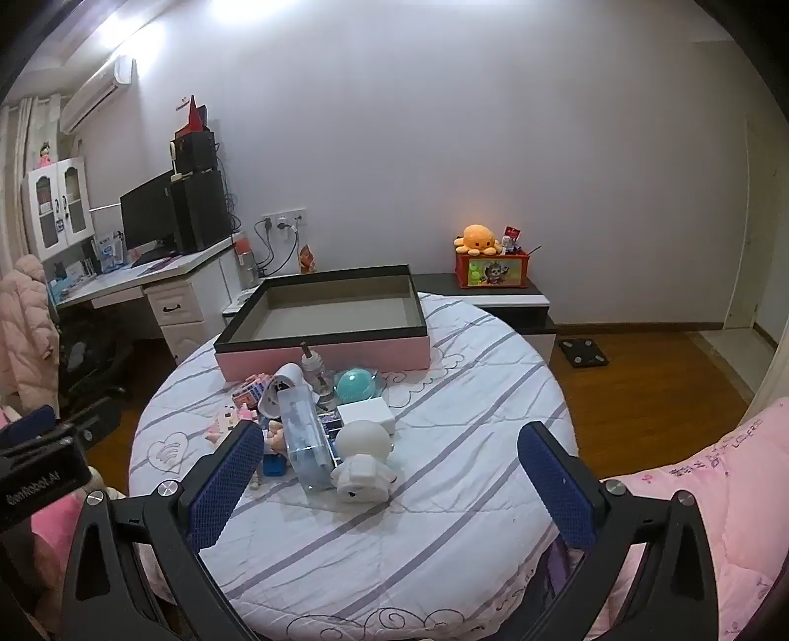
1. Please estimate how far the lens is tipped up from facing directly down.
62 degrees
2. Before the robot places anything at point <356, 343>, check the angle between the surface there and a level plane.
84 degrees
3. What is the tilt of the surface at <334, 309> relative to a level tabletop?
2 degrees
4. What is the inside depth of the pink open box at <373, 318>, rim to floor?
5.1cm
